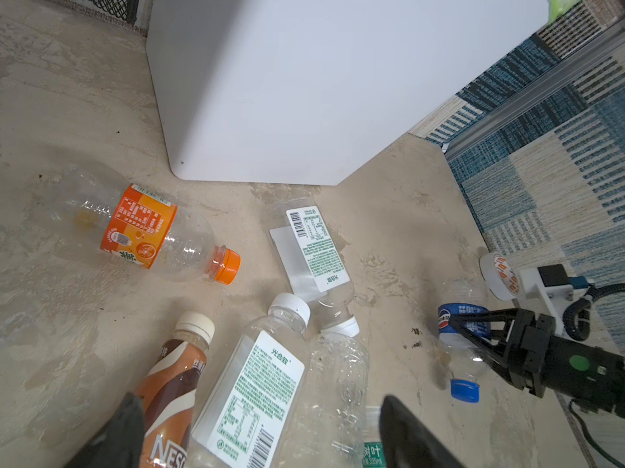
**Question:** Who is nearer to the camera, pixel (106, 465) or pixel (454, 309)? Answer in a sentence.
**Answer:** Pixel (106, 465) is nearer the lens.

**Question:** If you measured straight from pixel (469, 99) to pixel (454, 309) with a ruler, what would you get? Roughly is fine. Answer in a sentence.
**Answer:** The distance is about 490 mm.

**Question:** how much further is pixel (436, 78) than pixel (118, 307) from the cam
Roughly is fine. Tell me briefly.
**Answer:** Roughly 92 mm.

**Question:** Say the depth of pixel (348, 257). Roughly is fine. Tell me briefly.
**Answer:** 438 mm, roughly.

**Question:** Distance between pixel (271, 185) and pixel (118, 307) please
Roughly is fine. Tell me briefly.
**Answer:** About 233 mm, straight-line.

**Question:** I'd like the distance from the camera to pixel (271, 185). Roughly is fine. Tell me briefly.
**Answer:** 401 mm, roughly.

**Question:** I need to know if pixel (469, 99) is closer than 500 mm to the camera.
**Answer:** No.

